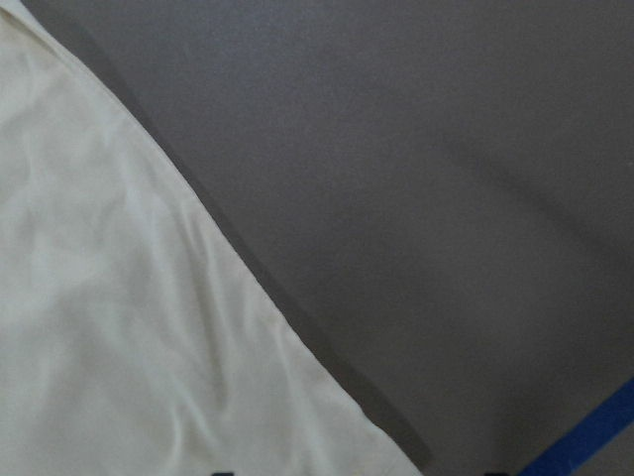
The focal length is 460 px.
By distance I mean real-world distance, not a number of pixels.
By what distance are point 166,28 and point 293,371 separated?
0.489 ft

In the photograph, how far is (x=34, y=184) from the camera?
0.19 m

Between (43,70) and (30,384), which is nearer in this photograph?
(30,384)

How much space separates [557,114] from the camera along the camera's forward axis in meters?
0.16

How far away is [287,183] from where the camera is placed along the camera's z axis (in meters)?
0.17

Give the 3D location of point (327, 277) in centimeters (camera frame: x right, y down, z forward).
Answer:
(0.3, 1.5, 16.9)

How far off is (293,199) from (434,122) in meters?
0.06

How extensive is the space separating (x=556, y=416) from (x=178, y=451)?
13.2 cm

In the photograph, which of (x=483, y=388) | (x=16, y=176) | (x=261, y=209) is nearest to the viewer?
(x=483, y=388)

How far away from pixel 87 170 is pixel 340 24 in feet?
0.39

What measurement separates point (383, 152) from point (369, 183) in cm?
1.3

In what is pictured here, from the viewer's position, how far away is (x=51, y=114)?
19.6cm

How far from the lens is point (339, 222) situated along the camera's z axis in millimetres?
170

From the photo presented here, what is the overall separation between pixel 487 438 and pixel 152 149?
0.542 feet

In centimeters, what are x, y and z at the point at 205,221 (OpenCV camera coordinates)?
(-4.4, -0.6, 17.9)

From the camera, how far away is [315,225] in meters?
0.17

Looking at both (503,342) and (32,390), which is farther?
(32,390)

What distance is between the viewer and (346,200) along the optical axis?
0.560 feet

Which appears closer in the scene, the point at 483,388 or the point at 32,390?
the point at 483,388

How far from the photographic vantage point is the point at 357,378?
0.16 metres

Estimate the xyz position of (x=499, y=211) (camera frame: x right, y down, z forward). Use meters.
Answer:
(0.064, -0.009, 0.161)

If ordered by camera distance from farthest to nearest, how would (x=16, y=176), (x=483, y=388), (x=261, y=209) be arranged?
(x=16, y=176) → (x=261, y=209) → (x=483, y=388)

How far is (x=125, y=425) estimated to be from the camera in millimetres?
171
